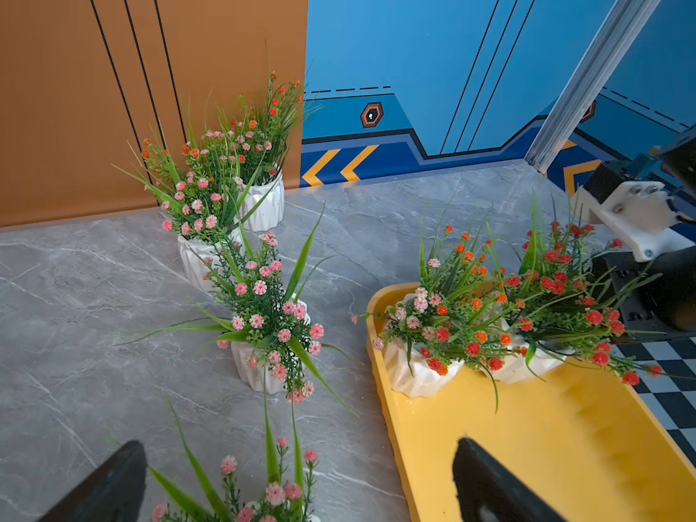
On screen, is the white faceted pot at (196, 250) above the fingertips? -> Yes.
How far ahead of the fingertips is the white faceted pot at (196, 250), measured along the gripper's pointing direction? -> About 31.0 cm.
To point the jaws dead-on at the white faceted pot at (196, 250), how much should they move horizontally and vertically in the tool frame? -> Go 13.3 cm to the left and 6.4 cm down.
